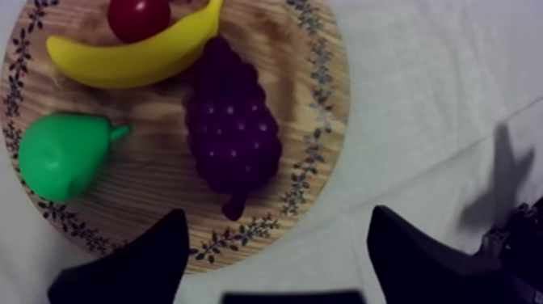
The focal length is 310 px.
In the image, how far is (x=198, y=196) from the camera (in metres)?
0.266

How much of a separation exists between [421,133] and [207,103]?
0.217m

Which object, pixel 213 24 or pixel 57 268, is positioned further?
pixel 57 268

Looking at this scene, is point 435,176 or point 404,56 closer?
point 404,56

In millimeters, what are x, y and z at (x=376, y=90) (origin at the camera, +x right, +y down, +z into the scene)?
(99, -61, 279)

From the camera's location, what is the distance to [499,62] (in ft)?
0.993

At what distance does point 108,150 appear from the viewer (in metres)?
0.226

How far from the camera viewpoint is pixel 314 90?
0.259 meters

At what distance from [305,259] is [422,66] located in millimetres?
229

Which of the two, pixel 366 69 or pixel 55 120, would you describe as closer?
pixel 55 120

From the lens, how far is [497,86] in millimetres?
308

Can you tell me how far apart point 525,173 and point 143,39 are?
504 millimetres

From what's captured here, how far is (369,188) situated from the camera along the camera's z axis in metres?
0.297

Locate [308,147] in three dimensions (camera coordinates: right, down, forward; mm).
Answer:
(32, -6, 268)

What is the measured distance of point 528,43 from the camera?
30.9 cm

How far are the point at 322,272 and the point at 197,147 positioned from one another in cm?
18.9

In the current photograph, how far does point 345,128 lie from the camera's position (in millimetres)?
267

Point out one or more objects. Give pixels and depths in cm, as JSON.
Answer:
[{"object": "yellow banana", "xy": [129, 61], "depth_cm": 20.3}, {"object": "small red fruit", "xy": [140, 17], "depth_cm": 19.3}, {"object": "round wooden board", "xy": [162, 174], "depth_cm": 25.8}, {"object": "green pear", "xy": [60, 154], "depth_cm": 18.5}]
